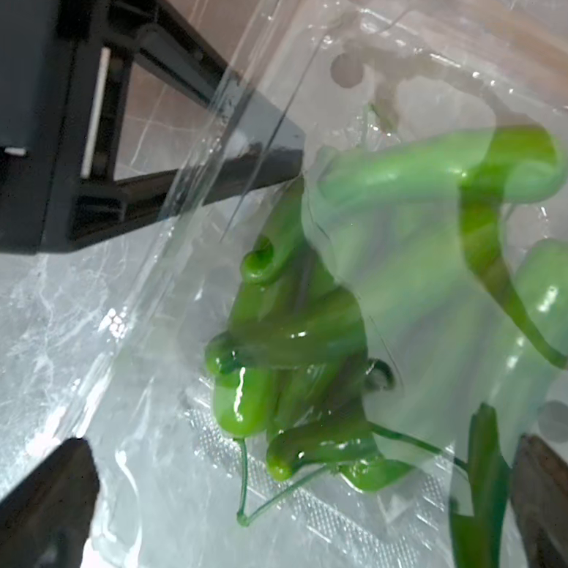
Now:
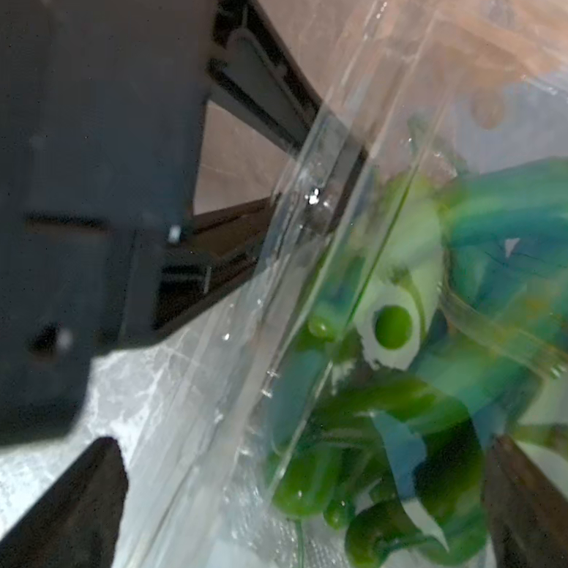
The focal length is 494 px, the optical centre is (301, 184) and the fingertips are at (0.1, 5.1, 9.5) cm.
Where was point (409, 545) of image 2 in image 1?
[330, 465]
